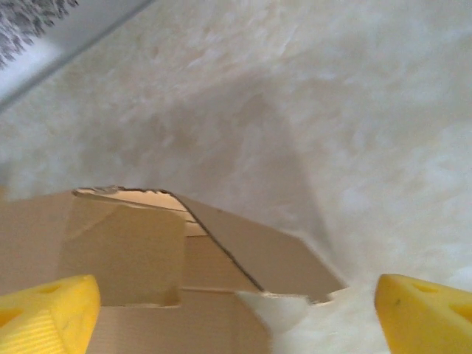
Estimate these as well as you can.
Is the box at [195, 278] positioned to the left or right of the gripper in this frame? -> Left.
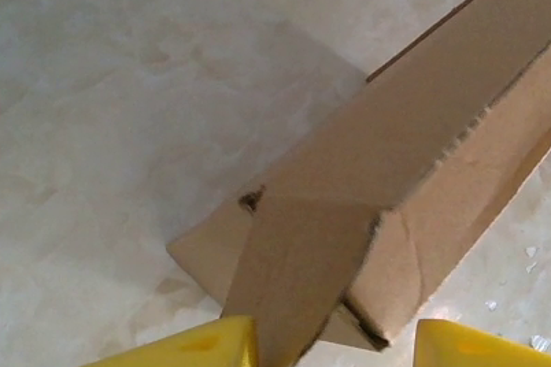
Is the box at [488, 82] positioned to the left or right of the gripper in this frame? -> Right.
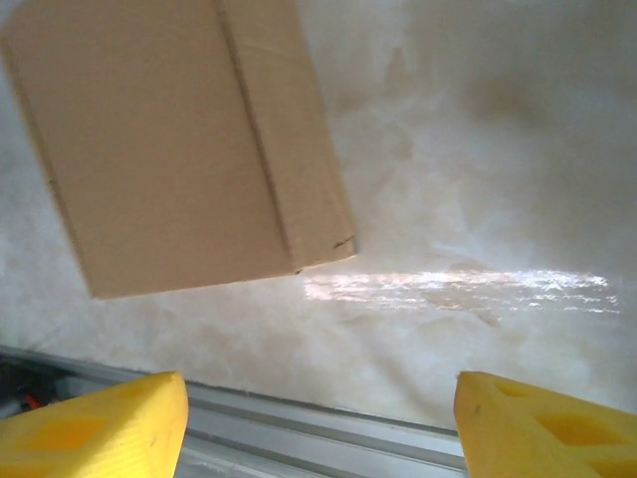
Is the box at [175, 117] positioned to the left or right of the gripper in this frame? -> Left.
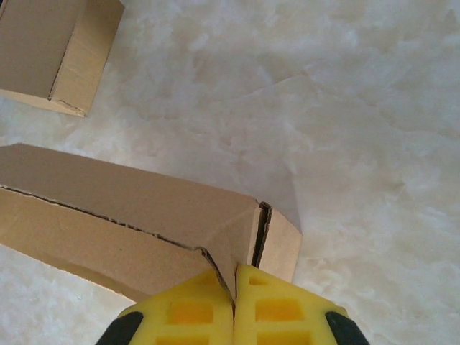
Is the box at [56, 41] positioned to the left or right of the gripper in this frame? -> Left.
